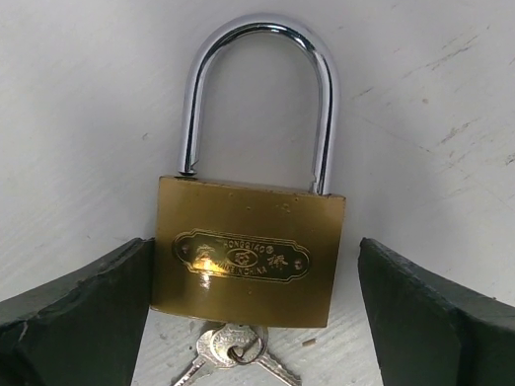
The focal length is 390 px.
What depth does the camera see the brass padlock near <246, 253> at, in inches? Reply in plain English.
It's 5.2in away.

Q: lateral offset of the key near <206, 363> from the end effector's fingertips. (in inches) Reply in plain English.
Approximately 0.8in to the left.

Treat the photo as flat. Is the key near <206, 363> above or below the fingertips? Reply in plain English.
In the photo, the key near <206, 363> is below the fingertips.

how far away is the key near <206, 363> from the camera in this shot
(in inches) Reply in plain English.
About 6.3in.

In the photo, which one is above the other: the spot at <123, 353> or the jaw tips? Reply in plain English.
The jaw tips appear above the spot at <123, 353> in the photo.

